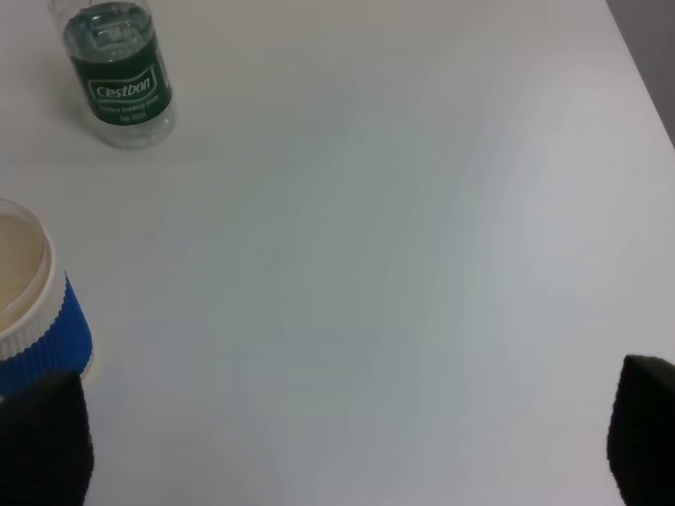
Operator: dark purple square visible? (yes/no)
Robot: No
Operator: Report the depth value at the dark green label. No need to be exact. Don't use digits. Don't guess: give 'null' if it isn't shown.
Robot: Forty-two centimetres
